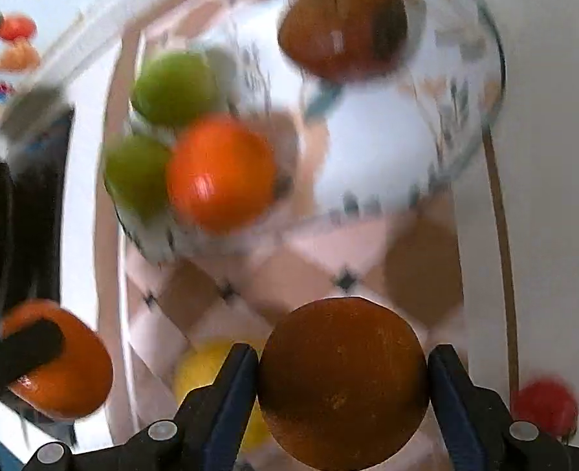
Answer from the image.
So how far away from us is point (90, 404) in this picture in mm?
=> 156 millimeters
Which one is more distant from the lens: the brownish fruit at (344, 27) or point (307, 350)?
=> the brownish fruit at (344, 27)
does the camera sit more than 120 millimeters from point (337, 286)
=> yes
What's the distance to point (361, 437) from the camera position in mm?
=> 97 millimeters
